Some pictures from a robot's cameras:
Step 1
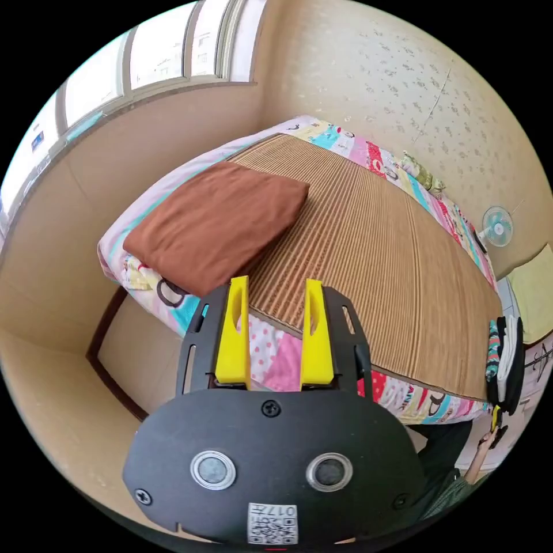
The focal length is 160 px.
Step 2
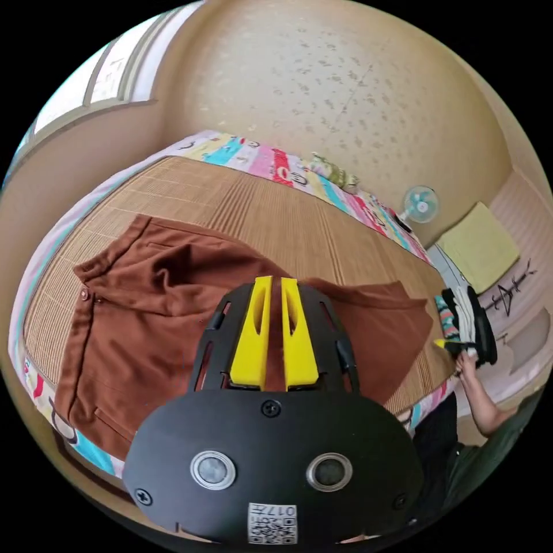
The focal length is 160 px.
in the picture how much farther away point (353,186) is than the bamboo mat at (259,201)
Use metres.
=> 0.631
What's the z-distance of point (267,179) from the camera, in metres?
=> 0.706
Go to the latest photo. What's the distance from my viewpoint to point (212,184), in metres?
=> 0.524
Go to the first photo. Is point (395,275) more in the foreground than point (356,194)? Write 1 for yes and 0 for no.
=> 1
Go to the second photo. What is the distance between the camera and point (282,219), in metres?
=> 0.537
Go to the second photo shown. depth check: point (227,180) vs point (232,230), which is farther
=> point (227,180)
